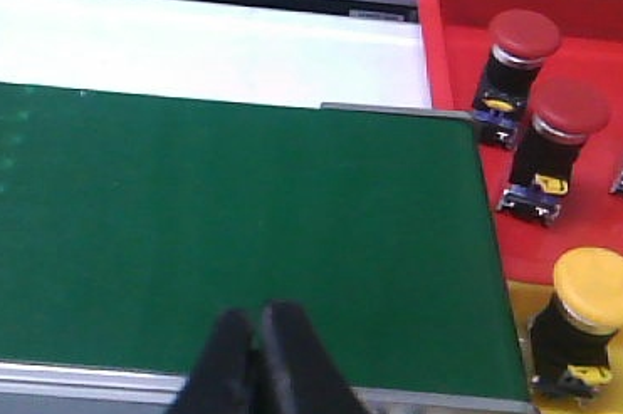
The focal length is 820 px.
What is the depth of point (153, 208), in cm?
35.2
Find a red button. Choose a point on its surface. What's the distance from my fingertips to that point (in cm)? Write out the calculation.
Where the fingertips would meet: at (275, 371), depth ≈ 11.7 cm
Red button: at (524, 34), depth ≈ 43.9 cm
Forward = object depth - fingertip depth = 43.9 - 11.7 = 32.2 cm
Right of the fingertips ≈ 14.0 cm
Down from the fingertips ≈ -9.1 cm
Total distance = sqrt(forward^2 + right^2 + down^2) = sqrt(32.2^2 + 14.0^2 + (-9.1)^2) = 36.3 cm
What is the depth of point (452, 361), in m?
0.311
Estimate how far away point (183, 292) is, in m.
0.324
